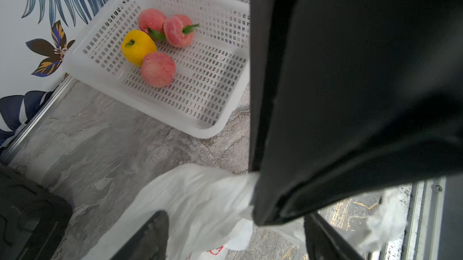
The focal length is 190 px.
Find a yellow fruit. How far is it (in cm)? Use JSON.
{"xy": [138, 44], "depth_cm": 41.8}
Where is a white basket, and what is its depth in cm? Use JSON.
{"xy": [194, 104], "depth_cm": 42.9}
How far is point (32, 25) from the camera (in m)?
0.385
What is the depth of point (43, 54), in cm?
42.2
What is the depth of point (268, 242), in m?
0.327
